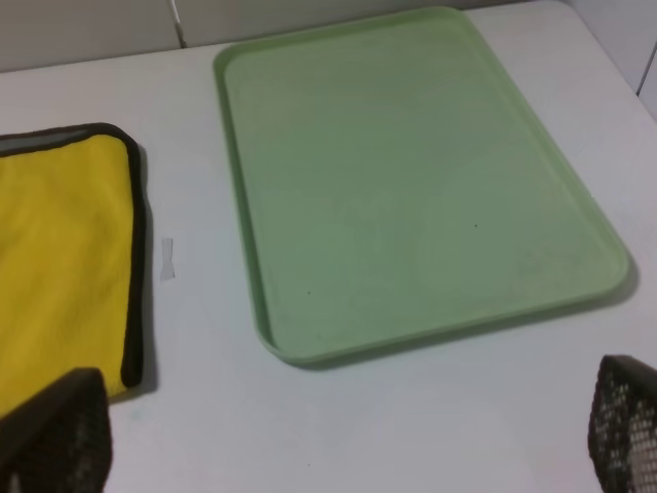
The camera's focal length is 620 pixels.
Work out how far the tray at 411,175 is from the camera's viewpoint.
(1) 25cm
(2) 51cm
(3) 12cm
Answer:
2
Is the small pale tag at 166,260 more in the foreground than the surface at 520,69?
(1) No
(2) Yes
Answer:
2
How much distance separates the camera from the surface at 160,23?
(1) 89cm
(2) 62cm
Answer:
2
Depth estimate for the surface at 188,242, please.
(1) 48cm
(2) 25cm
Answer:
1
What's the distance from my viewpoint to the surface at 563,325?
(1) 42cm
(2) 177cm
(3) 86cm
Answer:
1
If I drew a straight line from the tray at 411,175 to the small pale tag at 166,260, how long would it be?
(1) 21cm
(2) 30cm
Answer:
1
